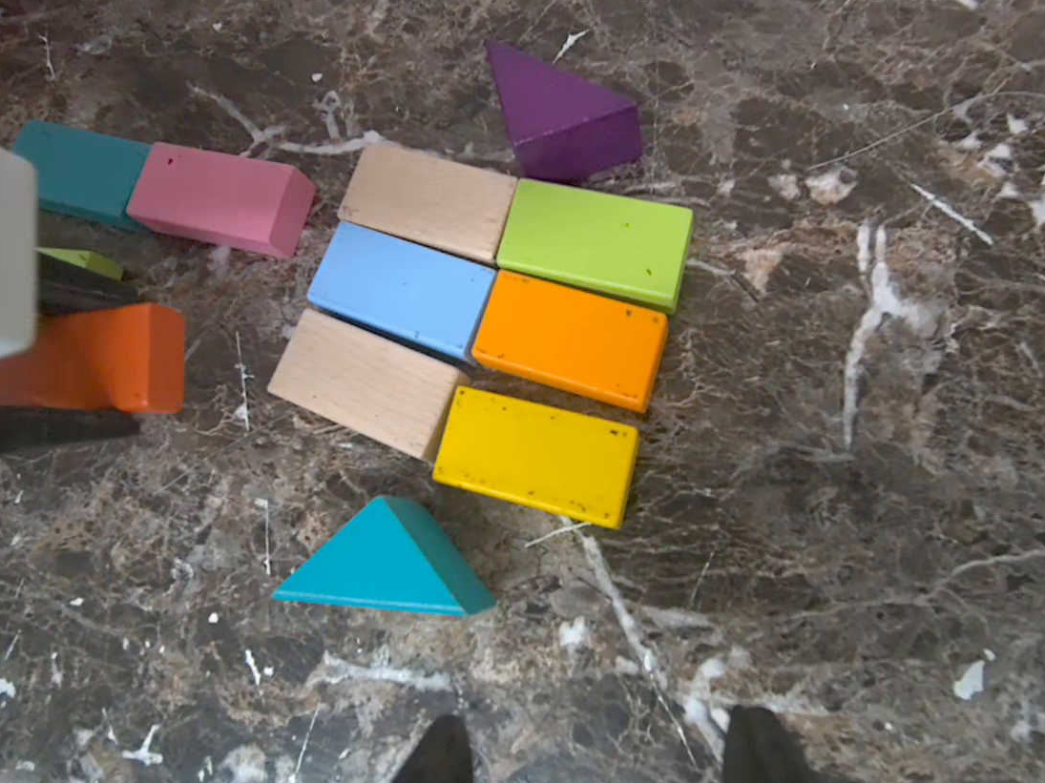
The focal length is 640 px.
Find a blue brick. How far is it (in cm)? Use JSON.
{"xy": [400, 287], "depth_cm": 21.4}
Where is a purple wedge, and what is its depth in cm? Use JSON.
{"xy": [565, 107], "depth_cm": 20.5}
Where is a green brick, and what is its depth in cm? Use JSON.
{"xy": [595, 239], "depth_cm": 20.8}
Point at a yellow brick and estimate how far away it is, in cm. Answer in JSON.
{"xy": [535, 457], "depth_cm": 19.5}
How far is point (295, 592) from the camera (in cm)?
17.9
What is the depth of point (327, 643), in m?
0.204
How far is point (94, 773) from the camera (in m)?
0.203
